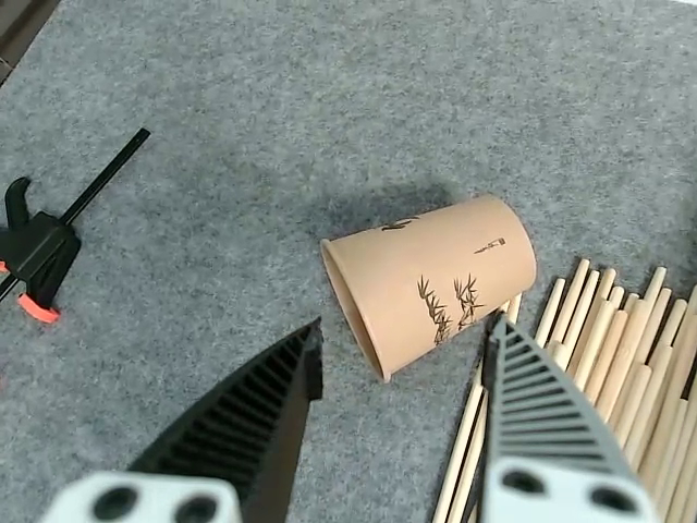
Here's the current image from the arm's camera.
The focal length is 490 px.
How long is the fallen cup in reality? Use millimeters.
Roughly 105 mm

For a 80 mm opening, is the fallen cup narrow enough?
Yes

